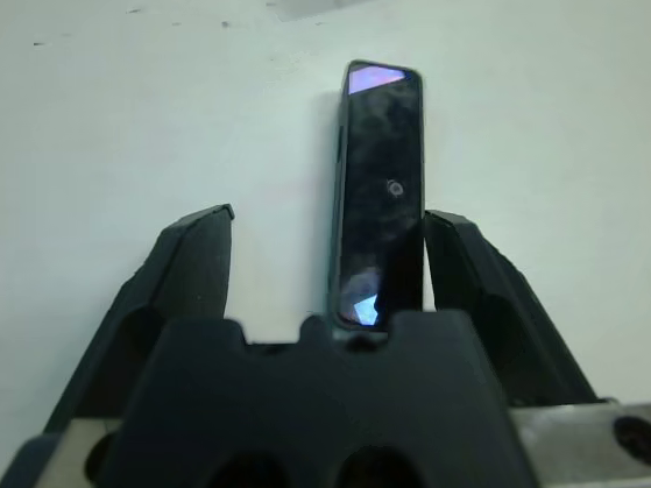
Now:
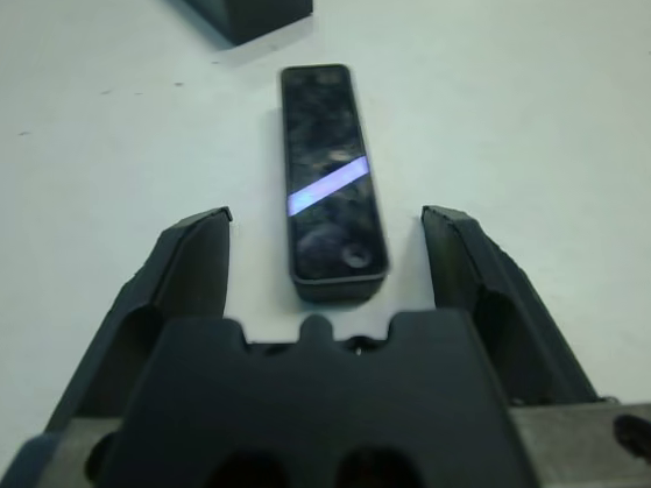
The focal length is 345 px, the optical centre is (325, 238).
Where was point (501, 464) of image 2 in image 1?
on the gripper
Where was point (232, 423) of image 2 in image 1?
on the gripper
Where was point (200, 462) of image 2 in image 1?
on the gripper
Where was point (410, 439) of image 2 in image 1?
on the gripper
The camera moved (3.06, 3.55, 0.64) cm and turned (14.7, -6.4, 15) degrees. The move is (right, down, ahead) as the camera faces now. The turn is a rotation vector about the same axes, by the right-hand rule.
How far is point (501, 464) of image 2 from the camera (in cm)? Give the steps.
Match in image 1: it moves with the camera, so can't triangulate
Depth by eye: about 4.2 cm
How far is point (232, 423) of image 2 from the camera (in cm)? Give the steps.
Match in image 1: it moves with the camera, so can't triangulate
Depth by eye: about 4.7 cm
